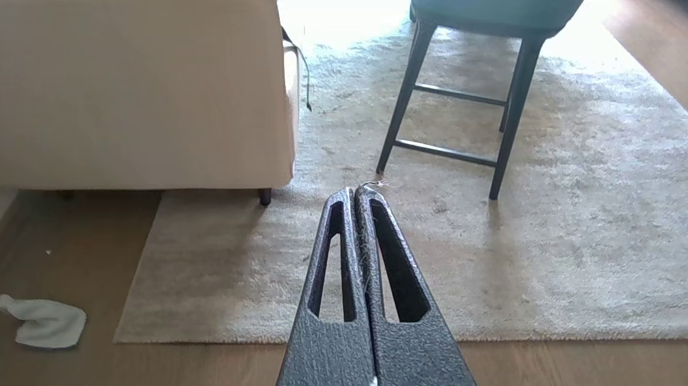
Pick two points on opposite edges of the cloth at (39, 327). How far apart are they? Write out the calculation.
True size ≈ 12.0 cm
Edge pixels: (37, 347), (42, 298)
Apparent size = √((42 - 37)² + (347 - 298)²) = 49 px
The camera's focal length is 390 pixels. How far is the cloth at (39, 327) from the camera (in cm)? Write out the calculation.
Distance = focal length × true size / apparent size = 390 × 12.0 / 49 = 95.5 cm
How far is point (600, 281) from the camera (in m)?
1.045
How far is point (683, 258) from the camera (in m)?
1.101
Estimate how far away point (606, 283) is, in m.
1.041
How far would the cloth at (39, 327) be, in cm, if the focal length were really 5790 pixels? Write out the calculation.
Distance = focal length × true size / apparent size = 5790 × 12.0 / 49 = 1418.0 cm
